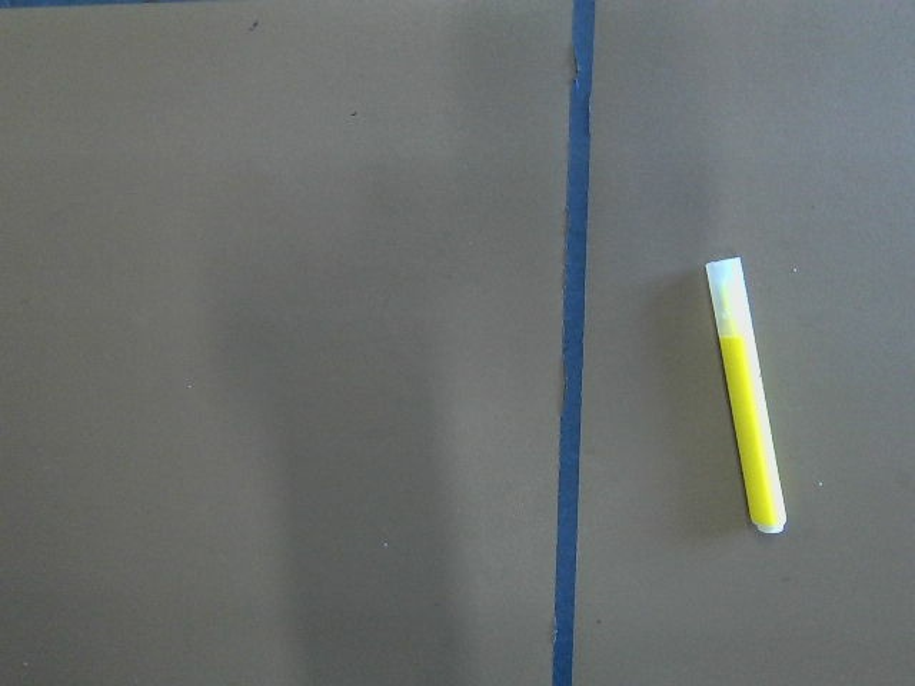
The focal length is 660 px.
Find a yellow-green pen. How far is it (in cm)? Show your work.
Pixel: (725, 272)
Edges: (723, 261), (771, 532)
Size in the image = sqrt((771 - 723)^2 + (532 - 261)^2) = 275 px
Real size ≈ 13.2 cm
Depth = focal length * real size / size in the image = 660 * 13.2 / 275 = 31.7 cm
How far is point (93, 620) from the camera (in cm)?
36.3
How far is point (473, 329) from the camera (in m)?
0.328
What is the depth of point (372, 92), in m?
0.321
